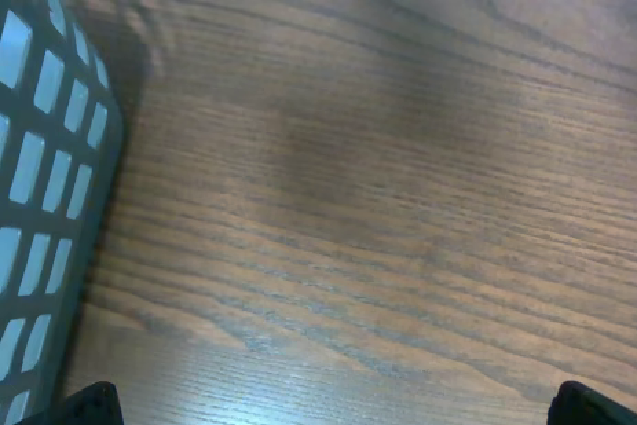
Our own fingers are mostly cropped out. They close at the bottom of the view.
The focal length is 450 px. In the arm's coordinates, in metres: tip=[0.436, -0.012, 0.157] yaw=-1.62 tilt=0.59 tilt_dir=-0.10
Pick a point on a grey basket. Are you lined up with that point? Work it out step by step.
Grey basket: pixel (7, 118)
Where the gripper would land: (321, 345)
Error right in the picture ≈ -0.108 m
Error up in the picture ≈ 0.083 m
Picture right, in the arm's axes = (cos(yaw), sin(yaw)) = (cos(-1.62), sin(-1.62)) = (-0.049, -0.999)
Picture up, in the arm's axes = (-sin(yaw), cos(yaw)) = (0.999, -0.049)
Move = error right × picture right + error up × picture up = -0.108 × (-0.049, -0.999) + 0.083 × (0.999, -0.049) = (0.088, 0.104) m
Goal = tip + move = (0.436, -0.012) + (0.088, 0.104) = (0.524, 0.092) m
Distance to move = √(0.088² + 0.104²) = 0.136 m
Lined up (within 0.02 m)? 0.136 ≥ 0.02, so no
